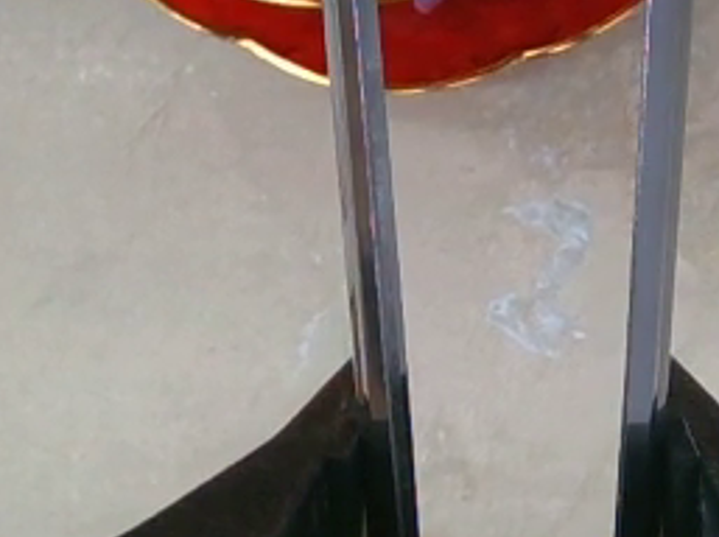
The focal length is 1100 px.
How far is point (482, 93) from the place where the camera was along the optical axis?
388mm

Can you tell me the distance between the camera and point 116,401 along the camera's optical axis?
0.431 metres

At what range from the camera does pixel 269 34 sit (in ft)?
1.192

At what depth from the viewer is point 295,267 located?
41.0 cm

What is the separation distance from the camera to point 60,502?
0.443 m

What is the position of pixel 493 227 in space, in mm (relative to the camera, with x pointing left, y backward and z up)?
(-49, -397, 15)

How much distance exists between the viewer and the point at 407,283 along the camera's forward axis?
405 millimetres

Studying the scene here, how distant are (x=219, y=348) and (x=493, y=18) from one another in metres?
0.158

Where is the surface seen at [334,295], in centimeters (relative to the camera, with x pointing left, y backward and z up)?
(0.8, -41.0, -1.0)

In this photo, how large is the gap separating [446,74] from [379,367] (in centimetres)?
23.4

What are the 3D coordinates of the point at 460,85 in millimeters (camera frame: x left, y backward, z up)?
(-36, -388, 65)

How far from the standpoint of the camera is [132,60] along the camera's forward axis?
0.404m

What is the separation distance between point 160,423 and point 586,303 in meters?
0.166

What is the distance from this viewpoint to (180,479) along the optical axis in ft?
1.423

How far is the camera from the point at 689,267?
15.29 inches
